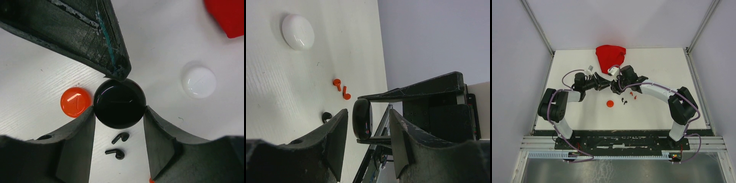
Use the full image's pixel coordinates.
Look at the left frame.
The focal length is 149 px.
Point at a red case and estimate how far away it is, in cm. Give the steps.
Position in the image: (75, 102)
Endpoints: (62, 111), (87, 90)
Apparent size = √((87 − 62)² + (111 − 90)²) = 33 px
Real size ≈ 5.0 cm
Distance = focal length × real size / apparent size = 149 × 5.0 / 33 = 22.6 cm
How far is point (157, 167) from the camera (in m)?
0.090
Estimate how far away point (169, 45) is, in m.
0.238
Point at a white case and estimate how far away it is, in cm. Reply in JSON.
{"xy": [198, 82], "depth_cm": 21.8}
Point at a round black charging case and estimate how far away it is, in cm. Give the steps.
Position in the image: (119, 103)
Endpoints: (93, 105), (145, 103)
Apparent size = √((145 − 93)² + (105 − 103)²) = 52 px
Real size ≈ 4.6 cm
Distance = focal length × real size / apparent size = 149 × 4.6 / 52 = 13.2 cm
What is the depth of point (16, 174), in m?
0.039
